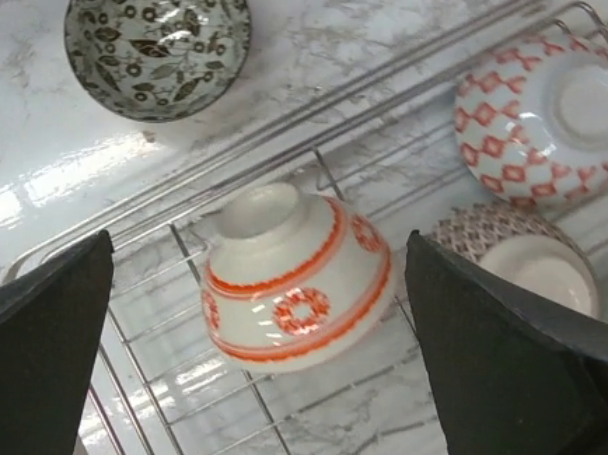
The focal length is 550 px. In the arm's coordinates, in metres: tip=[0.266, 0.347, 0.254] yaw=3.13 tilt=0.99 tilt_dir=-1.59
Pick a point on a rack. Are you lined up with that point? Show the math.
Rack: pixel (187, 431)
Where the gripper would land if it went straight down: (255, 247)
Offset right in the image: about -0.047 m
Offset up in the image: about -0.128 m
Image right, in the arm's axes = (cos(yaw), sin(yaw)) = (cos(3.13), sin(3.13)) = (-1.000, 0.012)
Image up, in the arm's axes = (-sin(yaw), cos(yaw)) = (-0.012, -1.000)
Move = offset right * image right + offset up * image up = -0.047 * (-1.000, 0.012) + (-0.128) * (-0.012, -1.000) = (0.049, 0.127) m
New position = tip + move = (0.266, 0.347) + (0.049, 0.127) = (0.315, 0.474) m
Distance to move = sqrt(0.049^2 + 0.127^2) = 0.136 m
Lined up (within 0.02 m)? 0.136 >= 0.02, so no
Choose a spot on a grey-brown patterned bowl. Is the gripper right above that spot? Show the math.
Grey-brown patterned bowl: pixel (472, 230)
Where the gripper would land if it went straight down: (255, 247)
Offset right in the image: about 0.130 m
Offset up in the image: about 0.009 m
Image right, in the arm's axes = (cos(yaw), sin(yaw)) = (cos(3.13), sin(3.13)) = (-1.000, 0.012)
Image up, in the arm's axes = (-sin(yaw), cos(yaw)) = (-0.012, -1.000)
Move = offset right * image right + offset up * image up = 0.130 * (-1.000, 0.012) + 0.009 * (-0.012, -1.000) = (-0.130, -0.007) m
New position = tip + move = (0.266, 0.347) + (-0.130, -0.007) = (0.136, 0.340) m
Distance to move = sqrt((-0.130)^2 + (-0.007)^2) = 0.130 m
Lined up (within 0.02 m)? 0.130 >= 0.02, so no
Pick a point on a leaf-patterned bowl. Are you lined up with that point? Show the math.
Leaf-patterned bowl: pixel (159, 18)
Where the gripper would land if it went straight down: (255, 247)
Offset right in the image: about -0.068 m
Offset up in the image: about 0.160 m
Image right, in the arm's axes = (cos(yaw), sin(yaw)) = (cos(3.13), sin(3.13)) = (-1.000, 0.012)
Image up, in the arm's axes = (-sin(yaw), cos(yaw)) = (-0.012, -1.000)
Move = offset right * image right + offset up * image up = -0.068 * (-1.000, 0.012) + 0.160 * (-0.012, -1.000) = (0.066, -0.161) m
New position = tip + move = (0.266, 0.347) + (0.066, -0.161) = (0.332, 0.186) m
Distance to move = sqrt(0.066^2 + (-0.161)^2) = 0.174 m
Lined up (within 0.02 m)? 0.174 >= 0.02, so no
